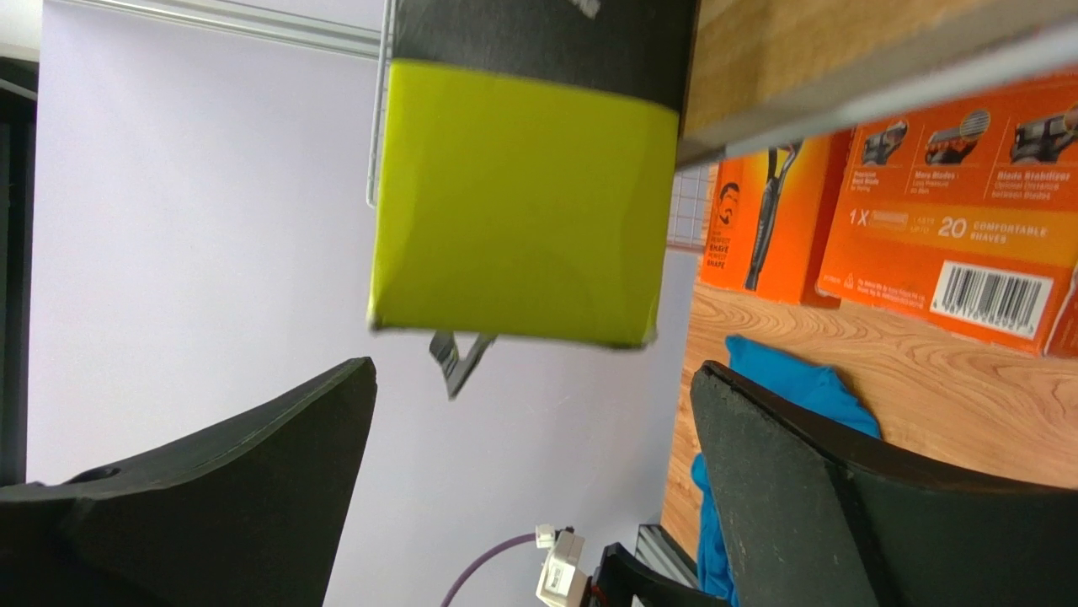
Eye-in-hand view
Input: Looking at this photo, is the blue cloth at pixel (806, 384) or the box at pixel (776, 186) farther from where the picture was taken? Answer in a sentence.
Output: For the blue cloth at pixel (806, 384) versus the box at pixel (776, 186), the deeper object is the blue cloth.
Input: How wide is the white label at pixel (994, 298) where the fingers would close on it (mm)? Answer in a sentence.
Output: To fit around the white label at pixel (994, 298), the fingers should spread 18 mm.
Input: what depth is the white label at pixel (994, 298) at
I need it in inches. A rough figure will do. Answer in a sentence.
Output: Measured from the camera, the white label at pixel (994, 298) is 7 in away.
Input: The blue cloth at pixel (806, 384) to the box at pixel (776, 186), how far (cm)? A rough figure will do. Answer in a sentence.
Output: The vector from the blue cloth at pixel (806, 384) to the box at pixel (776, 186) has a length of 38 cm.
